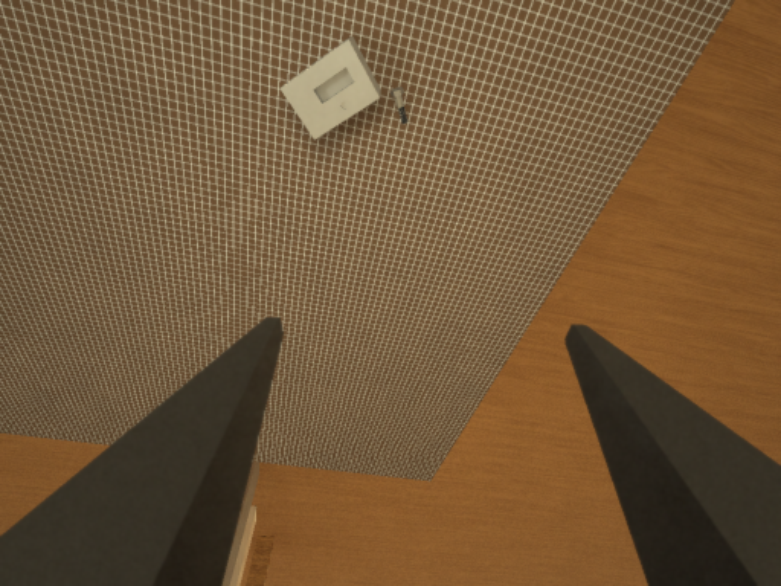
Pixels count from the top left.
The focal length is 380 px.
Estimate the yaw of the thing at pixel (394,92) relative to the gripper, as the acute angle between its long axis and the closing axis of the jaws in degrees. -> about 72 deg
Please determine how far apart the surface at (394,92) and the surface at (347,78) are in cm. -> about 6cm
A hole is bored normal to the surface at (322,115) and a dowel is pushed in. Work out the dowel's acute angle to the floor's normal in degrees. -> about 0 deg
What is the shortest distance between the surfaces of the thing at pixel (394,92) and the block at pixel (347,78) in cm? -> about 1cm
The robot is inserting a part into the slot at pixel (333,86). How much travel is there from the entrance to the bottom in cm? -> about 1cm
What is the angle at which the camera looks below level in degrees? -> about 52 deg
